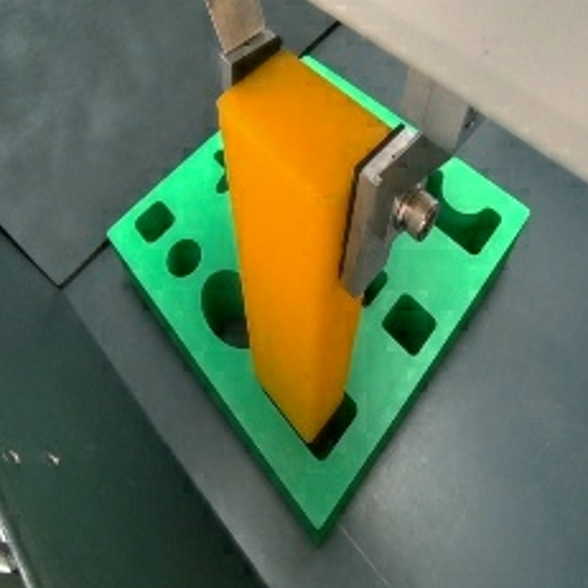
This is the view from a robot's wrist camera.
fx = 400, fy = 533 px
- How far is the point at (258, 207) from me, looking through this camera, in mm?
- 136 millimetres.
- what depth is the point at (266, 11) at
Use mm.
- 439 millimetres.
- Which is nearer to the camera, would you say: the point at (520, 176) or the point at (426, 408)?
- The point at (426, 408).
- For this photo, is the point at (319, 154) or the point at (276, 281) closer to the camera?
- The point at (319, 154).
